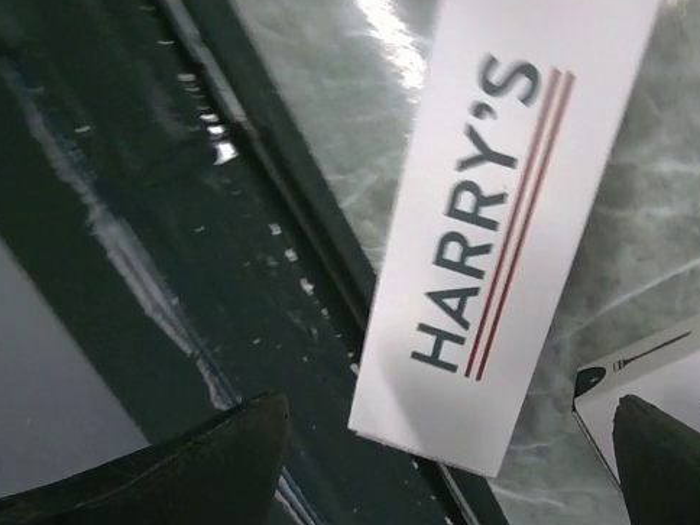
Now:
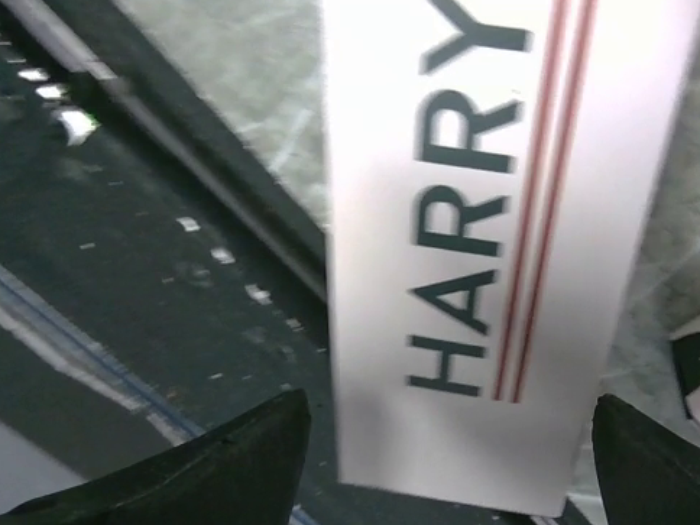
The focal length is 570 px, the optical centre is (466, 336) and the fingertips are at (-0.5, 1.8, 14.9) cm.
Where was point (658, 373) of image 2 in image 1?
[567, 397]
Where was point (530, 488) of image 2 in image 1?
[479, 451]
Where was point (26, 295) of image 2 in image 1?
[141, 254]
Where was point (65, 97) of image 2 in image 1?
[225, 134]
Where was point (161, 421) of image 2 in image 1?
[204, 368]
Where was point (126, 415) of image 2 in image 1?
[182, 357]
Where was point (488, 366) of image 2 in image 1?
[464, 351]
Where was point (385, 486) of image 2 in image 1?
[377, 435]
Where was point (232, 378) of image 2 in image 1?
[267, 344]
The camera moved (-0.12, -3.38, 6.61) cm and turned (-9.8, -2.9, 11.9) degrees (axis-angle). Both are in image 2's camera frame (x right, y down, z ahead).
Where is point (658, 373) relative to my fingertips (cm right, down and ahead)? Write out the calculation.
In image 1: (567, 397)
Lens distortion: small
With the camera's turn undone = (567, 397) rotated by (9.8, 2.9, -11.9) degrees = (597, 275)
Parallax in y = 275 - 373 = -98 px
Pixels from centre = 275 - 336 = -61 px
Depth = (focal length · move down - pixels from centre · move ahead) / parallax = (570 · (-3.38) - (-61) · 6.61) / (-98) = (-1926.6 - (-403.21)) / (-98) = -1523.39 / (-98) = 15.5 cm
Right of the camera = (x - centre x) · depth / focal length = (658 - 466) · 15.5 / 570 = 5.2 cm
Down from the camera = (y - centre y) · depth / focal length = (373 - 336) · 15.5 / 570 = 1.0 cm
From the fingertips = (right, down, depth) - fingertips = (5.2, 1.0, 15.5) - (-0.5, 1.8, 14.9) = (5.7, -0.8, 0.6) cm
Between the fingers? no
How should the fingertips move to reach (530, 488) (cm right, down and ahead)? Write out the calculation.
In image 1: (479, 451)
Lens distortion: small
With the camera's turn undone = (479, 451) rotated by (9.8, 2.9, -11.9) degrees = (520, 345)
Parallax in y = 345 - 488 = -143 px
Pixels from centre = 345 - 336 = 9 px
Depth = (focal length · move down - pixels from centre · move ahead) / parallax = (570 · (-3.38) - 9 · 6.61) / (-143) = (-1926.6 - 59.49) / (-143) = -1986.09 / (-143) = 13.9 cm
Right of the camera = (x - centre x) · depth / focal length = (530 - 466) · 13.9 / 570 = 1.6 cm
Down from the camera = (y - centre y) · depth / focal length = (488 - 336) · 13.9 / 570 = 3.7 cm
From the fingertips = (right, down, depth) - fingertips = (1.6, 3.7, 13.9) - (-0.5, 1.8, 14.9) = (2.1, 1.9, -1.0) cm
Between the fingers? maybe
